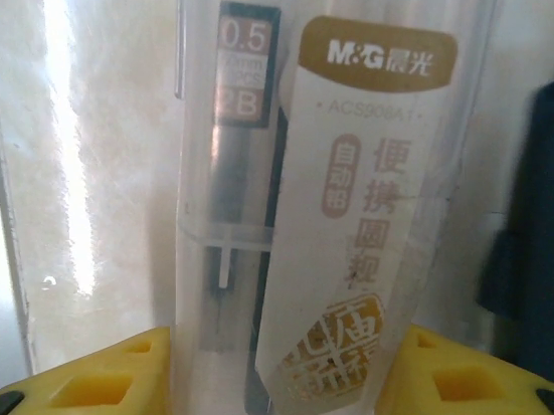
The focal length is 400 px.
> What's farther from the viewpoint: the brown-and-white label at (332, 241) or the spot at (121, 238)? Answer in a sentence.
It would be the spot at (121, 238).
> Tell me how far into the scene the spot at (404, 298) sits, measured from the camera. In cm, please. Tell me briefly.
About 6.9cm.
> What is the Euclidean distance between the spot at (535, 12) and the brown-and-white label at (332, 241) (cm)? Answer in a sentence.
My estimate is 10.4cm.
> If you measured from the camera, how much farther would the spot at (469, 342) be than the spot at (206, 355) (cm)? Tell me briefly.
About 7.0cm further away.
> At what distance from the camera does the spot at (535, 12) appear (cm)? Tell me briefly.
Depth: 11.3cm.
